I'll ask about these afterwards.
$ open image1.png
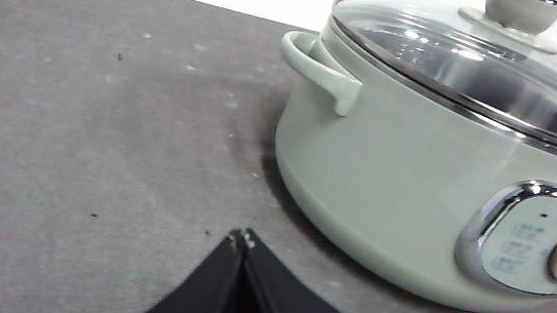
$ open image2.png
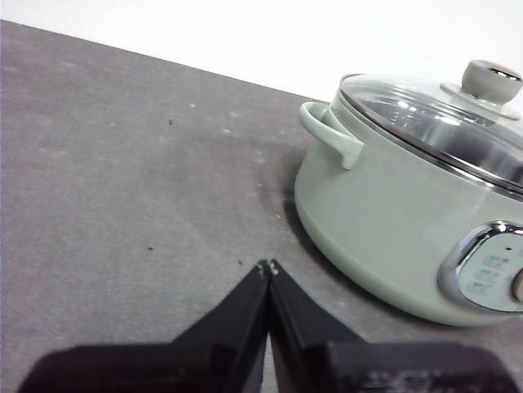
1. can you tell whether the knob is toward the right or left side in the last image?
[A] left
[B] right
[B]
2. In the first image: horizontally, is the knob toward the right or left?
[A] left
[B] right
[B]
